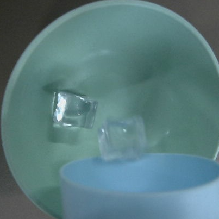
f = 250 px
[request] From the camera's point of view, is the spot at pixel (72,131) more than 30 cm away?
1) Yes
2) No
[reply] 2
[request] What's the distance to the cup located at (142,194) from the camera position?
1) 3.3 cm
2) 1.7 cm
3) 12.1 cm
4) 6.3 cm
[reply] 3
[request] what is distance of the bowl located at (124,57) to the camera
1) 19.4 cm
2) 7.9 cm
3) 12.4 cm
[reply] 1
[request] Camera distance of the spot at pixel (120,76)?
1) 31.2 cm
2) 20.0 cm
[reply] 2
